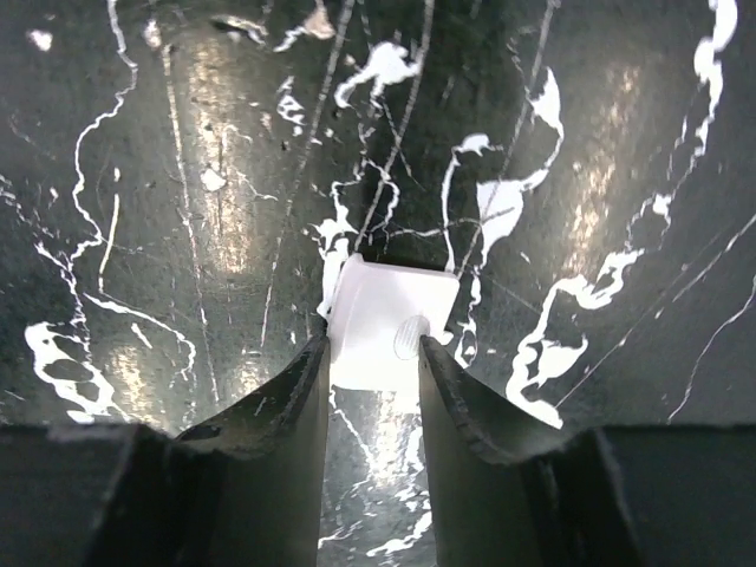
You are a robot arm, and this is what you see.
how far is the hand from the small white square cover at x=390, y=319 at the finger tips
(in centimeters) 1.0 centimeters
